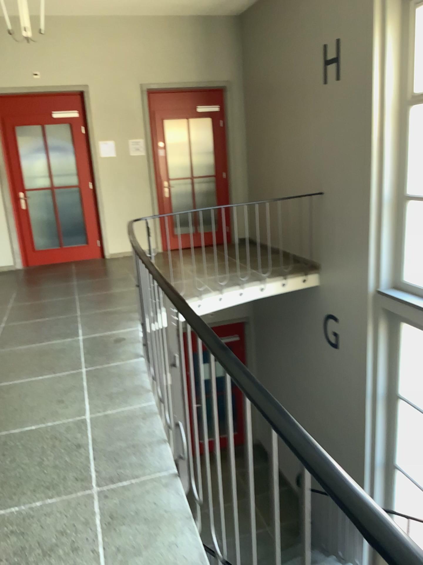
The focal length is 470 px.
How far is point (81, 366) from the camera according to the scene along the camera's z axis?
3.43 metres

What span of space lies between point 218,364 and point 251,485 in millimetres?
323

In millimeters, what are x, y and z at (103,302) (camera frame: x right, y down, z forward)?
(-1134, 224, 4930)

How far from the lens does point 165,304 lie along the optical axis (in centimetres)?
205

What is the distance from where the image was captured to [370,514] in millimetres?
667

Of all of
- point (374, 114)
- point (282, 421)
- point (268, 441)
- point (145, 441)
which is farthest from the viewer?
point (374, 114)

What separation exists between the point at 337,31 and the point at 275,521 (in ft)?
15.8

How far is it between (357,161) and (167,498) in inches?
147

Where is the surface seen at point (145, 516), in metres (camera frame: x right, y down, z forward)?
(-0.28, 0.97, 1.95)

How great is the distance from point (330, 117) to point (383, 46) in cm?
87

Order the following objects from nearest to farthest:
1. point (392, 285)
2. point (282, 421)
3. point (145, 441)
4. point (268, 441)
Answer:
point (282, 421) → point (268, 441) → point (145, 441) → point (392, 285)

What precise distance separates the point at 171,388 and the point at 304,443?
1352mm

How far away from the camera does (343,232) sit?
4953 mm

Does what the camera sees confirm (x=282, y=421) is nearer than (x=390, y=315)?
Yes

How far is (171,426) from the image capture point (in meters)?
2.26

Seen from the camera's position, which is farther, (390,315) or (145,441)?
(390,315)

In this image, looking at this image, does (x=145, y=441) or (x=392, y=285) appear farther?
(x=392, y=285)

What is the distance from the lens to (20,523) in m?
1.95

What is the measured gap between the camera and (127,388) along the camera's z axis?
305 centimetres

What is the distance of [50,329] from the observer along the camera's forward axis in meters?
4.25

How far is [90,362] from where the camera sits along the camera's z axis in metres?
3.50

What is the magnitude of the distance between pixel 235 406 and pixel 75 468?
4.65 feet

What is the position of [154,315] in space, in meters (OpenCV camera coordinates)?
(-0.27, 0.16, 2.23)
